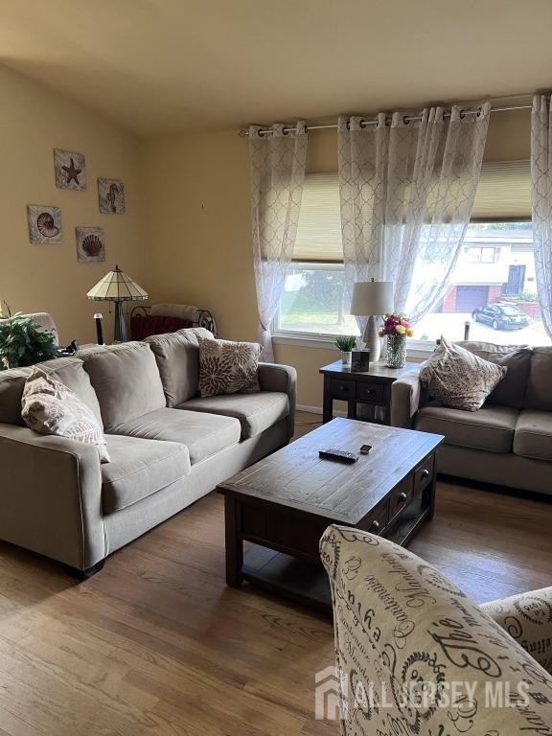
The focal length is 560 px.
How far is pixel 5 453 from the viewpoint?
8.66ft

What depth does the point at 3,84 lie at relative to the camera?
452cm

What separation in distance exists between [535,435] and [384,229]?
204cm

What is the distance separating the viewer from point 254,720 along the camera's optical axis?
72.8 inches

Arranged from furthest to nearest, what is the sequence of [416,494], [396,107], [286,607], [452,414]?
[396,107] → [452,414] → [416,494] → [286,607]

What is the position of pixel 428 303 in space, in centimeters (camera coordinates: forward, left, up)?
(441, -120, 51)

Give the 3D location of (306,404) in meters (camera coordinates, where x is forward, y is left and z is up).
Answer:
(5.24, -0.28, -0.34)

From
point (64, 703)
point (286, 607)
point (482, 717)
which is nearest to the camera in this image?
point (482, 717)

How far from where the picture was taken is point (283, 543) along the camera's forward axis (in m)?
2.42

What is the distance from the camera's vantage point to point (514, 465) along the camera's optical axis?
345cm

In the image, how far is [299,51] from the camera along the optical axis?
12.2ft

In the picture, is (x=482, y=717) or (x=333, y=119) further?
(x=333, y=119)

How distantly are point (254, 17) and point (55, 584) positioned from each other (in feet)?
10.9

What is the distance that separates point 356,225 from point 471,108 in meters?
1.15

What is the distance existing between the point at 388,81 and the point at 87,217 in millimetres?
2967

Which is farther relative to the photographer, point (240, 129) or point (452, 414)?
point (240, 129)

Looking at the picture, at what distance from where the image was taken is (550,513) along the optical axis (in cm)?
332

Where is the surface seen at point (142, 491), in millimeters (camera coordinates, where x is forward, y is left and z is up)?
(2748, 651, -600)

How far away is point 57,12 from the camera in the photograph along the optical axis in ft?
12.1

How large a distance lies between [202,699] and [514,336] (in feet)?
11.7

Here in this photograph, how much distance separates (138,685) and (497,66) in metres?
3.88

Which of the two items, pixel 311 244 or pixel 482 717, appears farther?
pixel 311 244

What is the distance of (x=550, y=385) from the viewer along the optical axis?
12.3 ft
